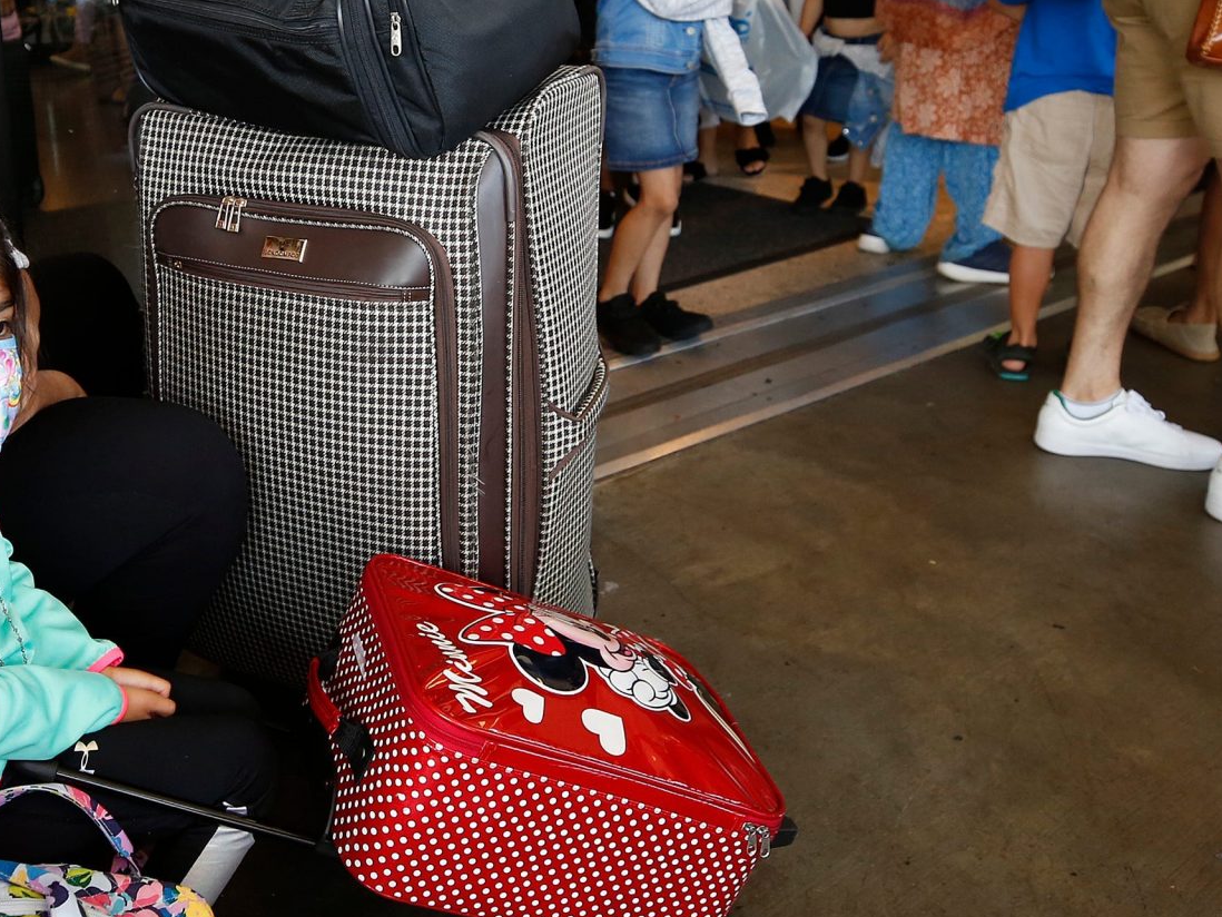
From the viewpoint of this photo, pixel (456,139) is 150 centimetres away.
For the red minnie mouse suitcase at (536,766) versus pixel (247,301), the deeper object is pixel (247,301).
The distance from the red minnie mouse suitcase at (536,766) to the black duffel bag at (346,6) is 67 centimetres.
The z-distance from the camera to the black duffel bag at (346,6) is 145 centimetres.
By my estimate, pixel (423,60) is 145 centimetres from the camera.
The depth of pixel (669,818) is 133 centimetres.
Measured in 3D, the distance from pixel (669,818) to pixel (423,60) is 68 centimetres.
